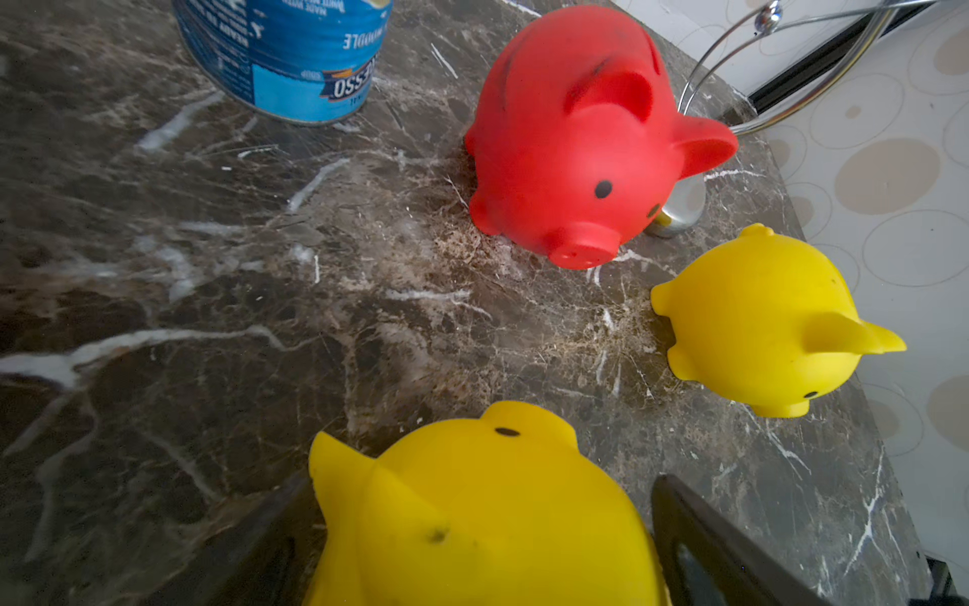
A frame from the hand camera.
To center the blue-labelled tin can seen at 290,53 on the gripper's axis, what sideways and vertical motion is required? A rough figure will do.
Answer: Left by 0.07 m / up by 0.11 m
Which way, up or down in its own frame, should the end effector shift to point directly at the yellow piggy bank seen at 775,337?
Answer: Down
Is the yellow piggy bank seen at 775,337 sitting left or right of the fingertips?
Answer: Right
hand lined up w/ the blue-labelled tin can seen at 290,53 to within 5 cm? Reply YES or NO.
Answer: NO
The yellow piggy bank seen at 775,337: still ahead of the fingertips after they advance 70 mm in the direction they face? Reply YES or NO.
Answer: YES
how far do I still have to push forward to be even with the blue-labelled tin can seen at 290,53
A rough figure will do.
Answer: Around 0.10 m
